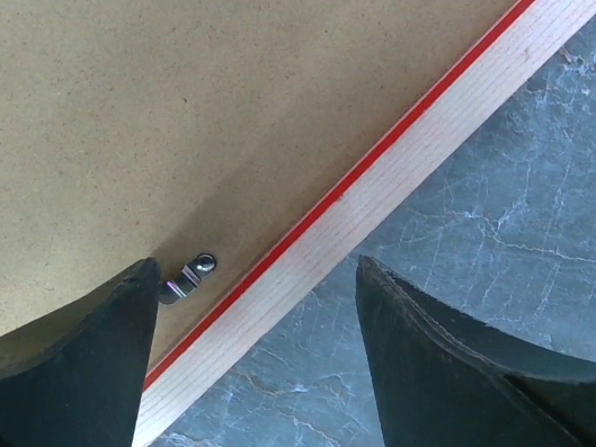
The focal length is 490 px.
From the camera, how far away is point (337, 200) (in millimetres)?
157

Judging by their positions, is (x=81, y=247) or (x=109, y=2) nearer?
(x=109, y=2)

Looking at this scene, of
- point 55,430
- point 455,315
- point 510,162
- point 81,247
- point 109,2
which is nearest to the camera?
point 55,430

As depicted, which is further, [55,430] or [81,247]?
[81,247]

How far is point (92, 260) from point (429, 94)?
4.62 inches

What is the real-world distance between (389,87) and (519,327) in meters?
0.112

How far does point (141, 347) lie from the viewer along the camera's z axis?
0.410 ft

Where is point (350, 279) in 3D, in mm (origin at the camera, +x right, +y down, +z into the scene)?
(19, 20, 178)

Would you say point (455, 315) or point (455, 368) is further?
point (455, 315)

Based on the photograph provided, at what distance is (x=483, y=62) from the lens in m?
0.152

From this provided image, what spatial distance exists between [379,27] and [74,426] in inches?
4.97

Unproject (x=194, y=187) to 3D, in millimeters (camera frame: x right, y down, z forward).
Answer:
(-32, -11, 148)

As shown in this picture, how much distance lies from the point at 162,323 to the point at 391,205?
0.086 meters

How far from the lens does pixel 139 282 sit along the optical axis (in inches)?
4.76

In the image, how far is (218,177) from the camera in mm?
148

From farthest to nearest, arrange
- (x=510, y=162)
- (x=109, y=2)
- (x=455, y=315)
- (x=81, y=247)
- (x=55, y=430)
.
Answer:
1. (x=510, y=162)
2. (x=81, y=247)
3. (x=109, y=2)
4. (x=455, y=315)
5. (x=55, y=430)

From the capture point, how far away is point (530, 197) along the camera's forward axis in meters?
0.179

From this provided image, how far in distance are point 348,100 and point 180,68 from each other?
1.99 inches

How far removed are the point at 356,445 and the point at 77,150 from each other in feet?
0.517

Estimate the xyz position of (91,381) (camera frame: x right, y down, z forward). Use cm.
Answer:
(-3.9, 3.0, 8.9)

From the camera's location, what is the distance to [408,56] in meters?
0.147

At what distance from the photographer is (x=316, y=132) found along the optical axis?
0.149 metres

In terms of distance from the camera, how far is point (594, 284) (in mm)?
197
